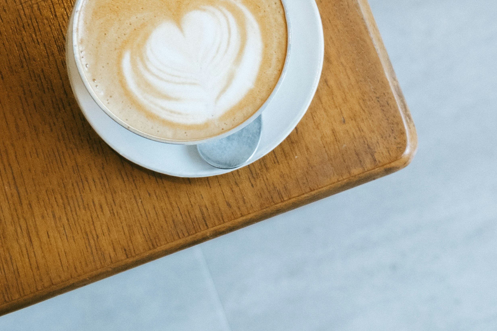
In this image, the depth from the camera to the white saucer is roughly twenty inches.
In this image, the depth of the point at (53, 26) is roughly twenty-one inches.
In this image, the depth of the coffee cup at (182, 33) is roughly eighteen inches.
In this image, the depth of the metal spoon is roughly twenty inches.
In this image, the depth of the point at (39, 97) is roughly twenty inches.
